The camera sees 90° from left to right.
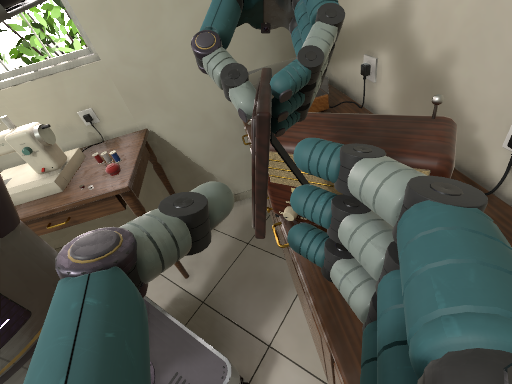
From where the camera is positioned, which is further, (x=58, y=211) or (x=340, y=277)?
(x=58, y=211)

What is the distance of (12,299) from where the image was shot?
18.63 inches

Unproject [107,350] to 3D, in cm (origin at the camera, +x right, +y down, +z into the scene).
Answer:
(-4.8, 5.1, 8.3)

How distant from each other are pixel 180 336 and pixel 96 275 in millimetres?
1113

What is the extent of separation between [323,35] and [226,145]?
4.969ft

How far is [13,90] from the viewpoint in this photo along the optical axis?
1.320 m

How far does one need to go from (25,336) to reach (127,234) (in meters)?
0.577

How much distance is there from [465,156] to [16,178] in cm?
180.6

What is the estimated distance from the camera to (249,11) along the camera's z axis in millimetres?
346

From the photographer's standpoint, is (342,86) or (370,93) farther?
(342,86)

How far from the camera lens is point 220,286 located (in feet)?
4.909

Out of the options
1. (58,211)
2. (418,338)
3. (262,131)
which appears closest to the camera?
(418,338)

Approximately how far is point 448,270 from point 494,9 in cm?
70.6

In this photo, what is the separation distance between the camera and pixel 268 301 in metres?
1.364

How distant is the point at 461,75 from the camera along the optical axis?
61.1 centimetres

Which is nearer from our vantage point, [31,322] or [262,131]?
[262,131]

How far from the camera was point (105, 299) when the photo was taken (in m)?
0.099

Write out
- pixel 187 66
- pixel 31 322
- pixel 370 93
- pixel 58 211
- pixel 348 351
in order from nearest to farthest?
1. pixel 348 351
2. pixel 31 322
3. pixel 370 93
4. pixel 58 211
5. pixel 187 66

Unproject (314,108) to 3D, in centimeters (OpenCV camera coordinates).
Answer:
(24.7, -35.2, 108.9)

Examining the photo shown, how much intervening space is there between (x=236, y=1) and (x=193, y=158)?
148.6cm

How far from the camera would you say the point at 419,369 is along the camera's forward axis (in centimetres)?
6.2

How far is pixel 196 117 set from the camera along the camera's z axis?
1.581 m

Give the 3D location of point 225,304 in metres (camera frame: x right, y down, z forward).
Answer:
(-0.166, 0.613, 1.406)
